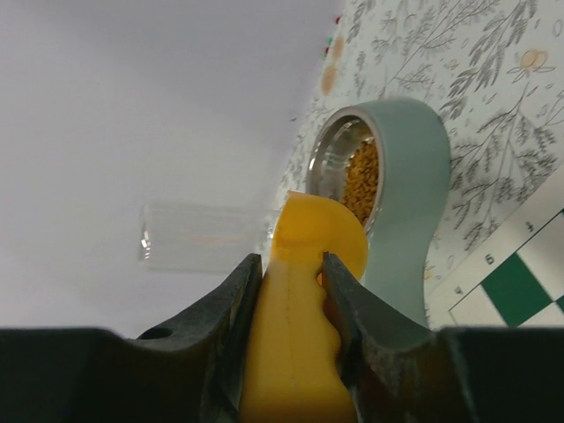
The spot at pixel <399, 51> and the spot at pixel <544, 204>: which of them is farther from the lens? Answer in a sentence.
Answer:
The farther one is the spot at pixel <399, 51>.
The spot at pixel <320, 307> and the spot at pixel <242, 34>: which of them is farther from the lens? Answer in a sentence.
Answer:
The farther one is the spot at pixel <242, 34>.
The spot at pixel <86, 100> and the spot at pixel <233, 204>: which of them is farther from the lens? Answer in a sentence.
Answer:
The farther one is the spot at pixel <233, 204>.
How much distance lies between the spot at pixel <430, 300> and the spot at pixel <233, 204>, point to point? A rough figure will do. Answer in a sentence.
Answer:
That's roughly 44 centimeters.
How far apart, point to point, are the spot at pixel <86, 100> and the spot at pixel <399, 51>? A rough figure will do. Tell me briefly.
Answer:
About 40 centimeters apart.
i need the depth for the spot at pixel <430, 300>
A rough figure will do. Tell me briefly.
Answer:
Approximately 31 centimeters.
